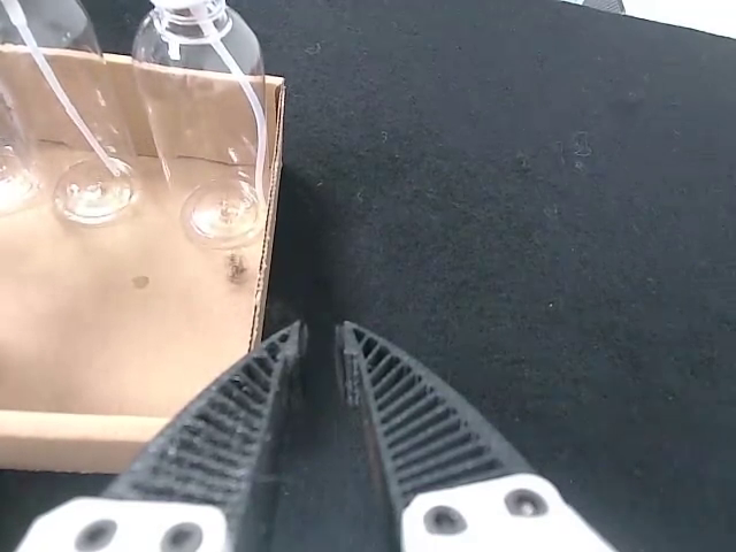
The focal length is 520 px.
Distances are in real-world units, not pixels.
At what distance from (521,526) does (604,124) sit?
0.34m

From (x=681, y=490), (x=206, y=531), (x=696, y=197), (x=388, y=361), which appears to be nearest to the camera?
(x=206, y=531)

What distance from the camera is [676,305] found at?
284 mm

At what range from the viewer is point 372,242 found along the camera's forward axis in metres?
0.28

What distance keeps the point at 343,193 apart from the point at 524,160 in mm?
118

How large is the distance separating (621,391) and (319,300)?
6.03 inches

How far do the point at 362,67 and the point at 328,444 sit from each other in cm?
25.1

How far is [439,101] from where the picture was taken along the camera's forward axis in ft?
1.14

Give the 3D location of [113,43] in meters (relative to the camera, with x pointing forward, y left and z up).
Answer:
(0.348, 0.164, 0.152)

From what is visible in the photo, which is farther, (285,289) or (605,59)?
(605,59)

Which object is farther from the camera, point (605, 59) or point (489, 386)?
point (605, 59)

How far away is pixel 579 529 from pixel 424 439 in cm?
2.9

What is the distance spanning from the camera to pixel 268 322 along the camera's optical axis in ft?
0.83

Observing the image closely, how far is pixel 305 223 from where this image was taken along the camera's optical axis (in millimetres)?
287

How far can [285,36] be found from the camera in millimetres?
364

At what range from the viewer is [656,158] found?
343 mm

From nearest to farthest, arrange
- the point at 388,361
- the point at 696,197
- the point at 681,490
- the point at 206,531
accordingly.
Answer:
the point at 206,531, the point at 388,361, the point at 681,490, the point at 696,197

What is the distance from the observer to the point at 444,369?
0.25m

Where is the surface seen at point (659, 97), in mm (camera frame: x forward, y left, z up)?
(377, -215, 126)

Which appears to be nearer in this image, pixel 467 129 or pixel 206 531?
pixel 206 531

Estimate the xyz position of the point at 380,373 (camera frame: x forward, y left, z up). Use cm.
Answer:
(11.6, -0.4, -2.3)

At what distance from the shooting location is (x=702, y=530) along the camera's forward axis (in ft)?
0.73

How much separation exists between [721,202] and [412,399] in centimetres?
31.9
